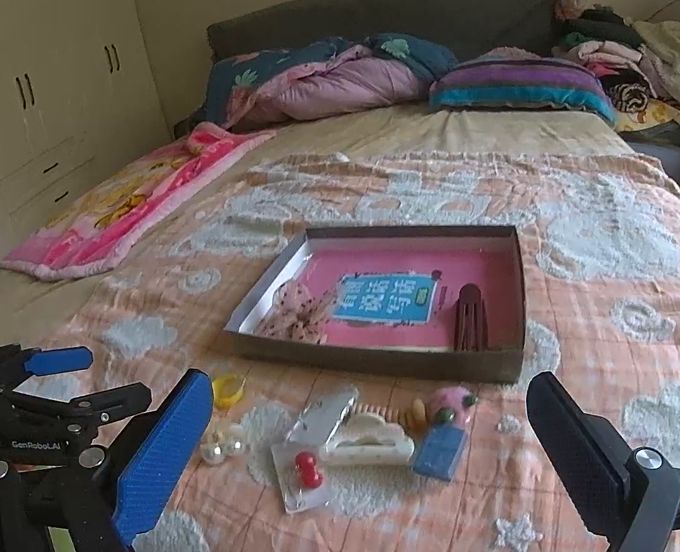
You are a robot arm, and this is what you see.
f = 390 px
**Is the blue card at (440, 454) nearer the camera than the pink floor at (498, 297) is?**
Yes

**In three-dimensional space, how far apart are pixel (84, 163) and the dotted pink bow at (300, 311) in inches? Answer in a sentence.**
Between pixel (84, 163) and the dotted pink bow at (300, 311), the distance is 99.7 inches.

**Measure how far the pink floor at (498, 297) and pixel (476, 106) are from each other. [inches] Answer in a sentence.**
The segment joining the pink floor at (498, 297) and pixel (476, 106) has a length of 38.4 inches.

**How distant is the dark comb clip at (472, 320) from the blue card at (440, 454) in inches? Answer in a sentence.**
Taking depth into account, the blue card at (440, 454) and the dark comb clip at (472, 320) are 6.1 inches apart.

